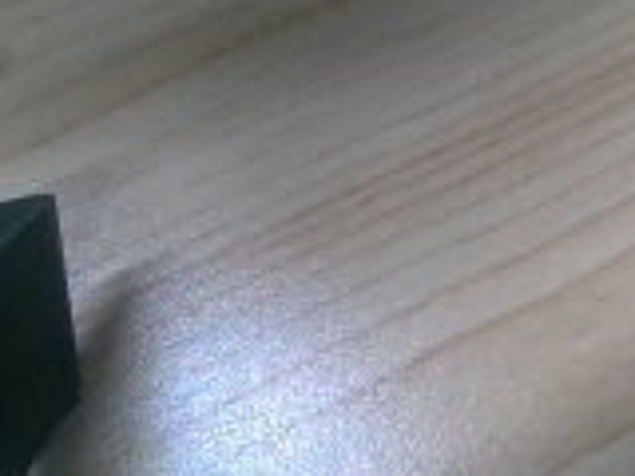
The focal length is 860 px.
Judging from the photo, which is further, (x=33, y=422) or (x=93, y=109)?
(x=93, y=109)

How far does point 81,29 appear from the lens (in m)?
0.121

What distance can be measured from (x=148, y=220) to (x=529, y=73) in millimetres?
54

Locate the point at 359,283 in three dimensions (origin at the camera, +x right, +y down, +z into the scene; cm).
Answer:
(0.5, 0.5, 10.5)

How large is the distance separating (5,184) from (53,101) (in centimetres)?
1.3

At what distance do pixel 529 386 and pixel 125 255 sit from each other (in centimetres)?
5.1

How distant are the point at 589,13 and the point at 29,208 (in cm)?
7.8

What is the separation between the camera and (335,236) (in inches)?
4.23

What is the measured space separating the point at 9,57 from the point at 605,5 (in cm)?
8.3

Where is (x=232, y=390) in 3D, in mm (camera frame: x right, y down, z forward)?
(-9, 17, 102)

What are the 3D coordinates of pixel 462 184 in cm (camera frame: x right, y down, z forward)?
(1.9, -0.7, 10.9)

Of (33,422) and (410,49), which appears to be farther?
(410,49)

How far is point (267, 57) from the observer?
118 millimetres

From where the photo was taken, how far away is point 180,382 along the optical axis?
0.336 ft

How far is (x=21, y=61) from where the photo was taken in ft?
0.393

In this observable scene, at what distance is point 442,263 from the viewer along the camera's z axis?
105mm

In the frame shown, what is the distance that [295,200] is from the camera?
0.359 ft

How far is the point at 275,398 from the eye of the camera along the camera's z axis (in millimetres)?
101

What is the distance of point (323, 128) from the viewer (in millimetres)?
113

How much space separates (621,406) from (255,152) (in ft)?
0.179
